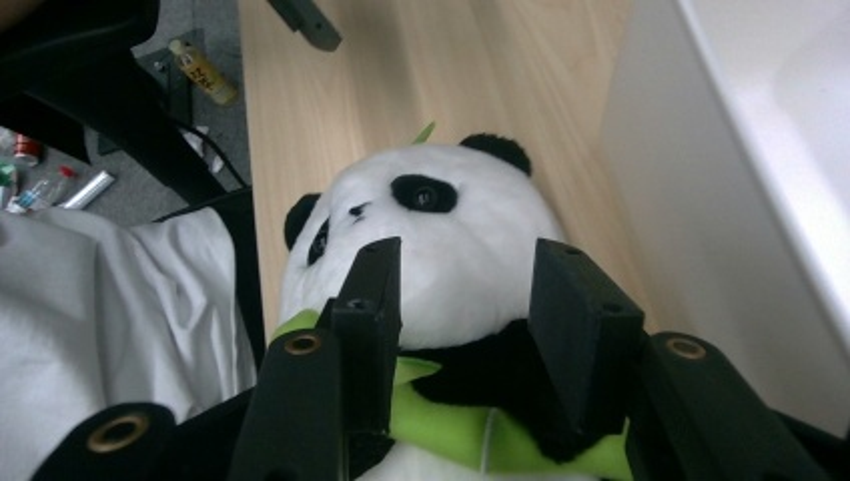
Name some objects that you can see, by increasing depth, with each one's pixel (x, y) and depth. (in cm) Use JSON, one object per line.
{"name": "panda plush toy", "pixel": [474, 397], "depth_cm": 14.7}
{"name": "white cloth", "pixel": [97, 313], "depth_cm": 31.1}
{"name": "black chair", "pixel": [67, 69], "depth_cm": 33.2}
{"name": "black chair", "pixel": [235, 209], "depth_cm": 44.5}
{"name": "yellow bottle", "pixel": [191, 61], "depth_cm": 108.3}
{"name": "clear plastic bottle", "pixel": [49, 191], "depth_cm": 121.2}
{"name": "red can", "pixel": [29, 151], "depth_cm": 124.1}

